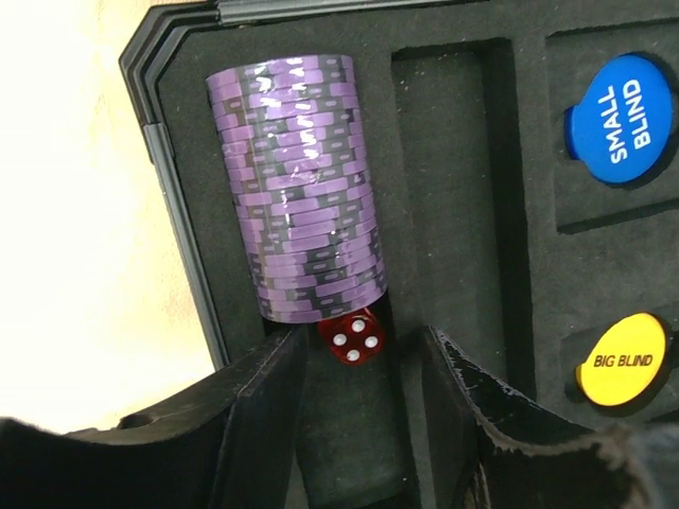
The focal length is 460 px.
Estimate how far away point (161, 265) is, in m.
0.175
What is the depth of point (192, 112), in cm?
12.0
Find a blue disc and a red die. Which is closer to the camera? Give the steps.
Blue disc: at (620, 121), depth ≈ 17.9 cm
Red die: at (351, 333), depth ≈ 15.2 cm
Compare the depths: 15.2 < 17.9
Closer to the camera: red die
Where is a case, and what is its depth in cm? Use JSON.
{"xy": [532, 251], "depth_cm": 16.0}
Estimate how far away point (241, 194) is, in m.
0.122
